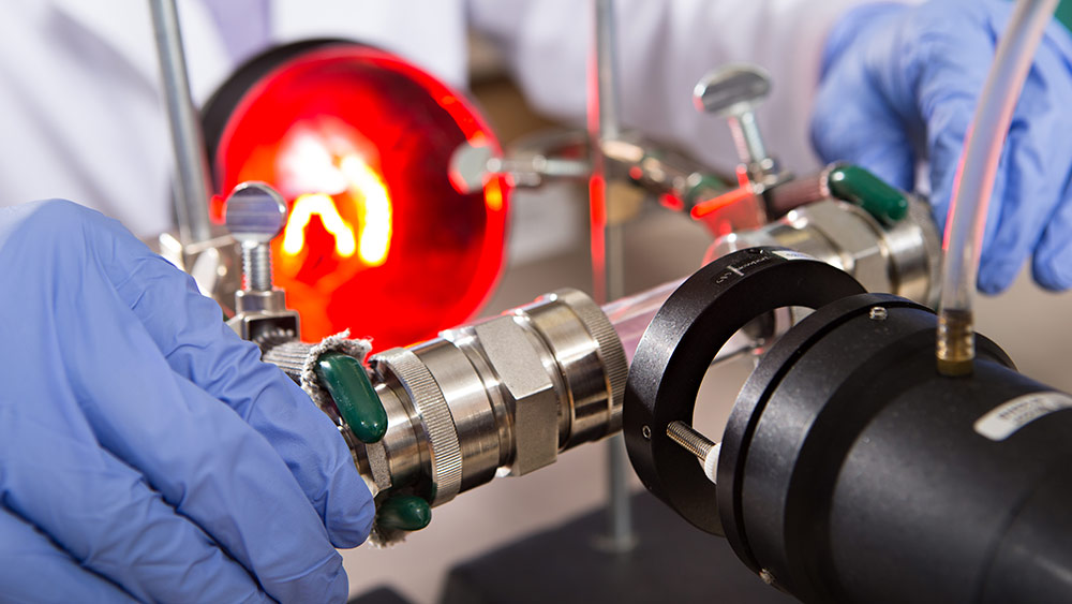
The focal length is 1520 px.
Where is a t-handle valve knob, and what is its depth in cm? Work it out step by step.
Pixel: (255, 241)
Edges: (252, 181), (262, 335)
Span in the image = √((262 − 252)² + (335 − 181)²) = 154 px
Actual span ≈ 4.3 cm
Distance from the camera = focal length × actual span / span in the image = 1520 × 4.3 / 154 = 42.4 cm
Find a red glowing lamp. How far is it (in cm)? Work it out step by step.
Pixel: (366, 191)
Edges: (282, 54), (449, 326)
Span in the image = √((449 − 282)² + (326 − 54)²) = 319 px
Actual span ≈ 11.5 cm
Distance from the camera = focal length × actual span / span in the image = 1520 × 11.5 / 319 = 54.8 cm
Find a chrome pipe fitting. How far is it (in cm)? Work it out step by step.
Pixel: (494, 397)
Edges: (355, 459), (619, 341)
Span in the image = √((619 − 355)² + (459 − 341)²) = 289 px
Actual span ≈ 7.8 cm
Distance from the camera = focal length × actual span / span in the image = 1520 × 7.8 / 289 = 41.0 cm
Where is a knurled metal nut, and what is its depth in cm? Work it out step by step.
Pixel: (430, 420)
Edges: (400, 348), (457, 494)
Span in the image = √((457 − 400)² + (494 − 348)²) = 157 px
Actual span ≈ 4.1 cm
Distance from the camera = focal length × actual span / span in the image = 1520 × 4.1 / 157 = 39.7 cm
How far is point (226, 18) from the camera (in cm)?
71.8
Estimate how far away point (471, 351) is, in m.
0.413
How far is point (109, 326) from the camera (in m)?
0.367
